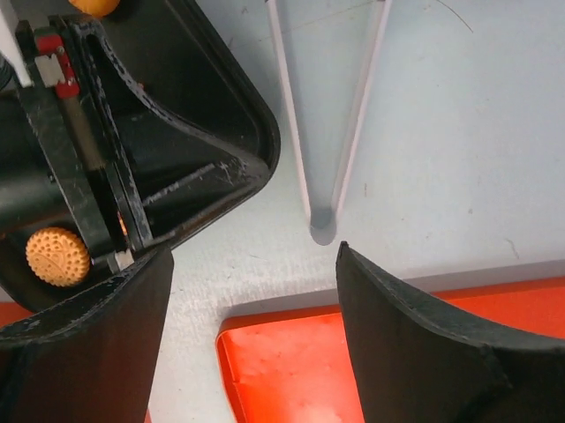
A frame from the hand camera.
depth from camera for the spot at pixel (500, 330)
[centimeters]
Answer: Approx. 8 centimeters.
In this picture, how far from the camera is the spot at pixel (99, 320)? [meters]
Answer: Approx. 0.08 meters.
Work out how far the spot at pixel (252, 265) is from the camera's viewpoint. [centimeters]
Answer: Approx. 28 centimeters.
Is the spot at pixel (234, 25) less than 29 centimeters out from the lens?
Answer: Yes.
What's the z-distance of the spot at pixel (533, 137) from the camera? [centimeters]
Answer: Approx. 24 centimeters.
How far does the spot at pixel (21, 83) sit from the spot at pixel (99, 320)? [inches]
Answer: Approx. 4 inches.
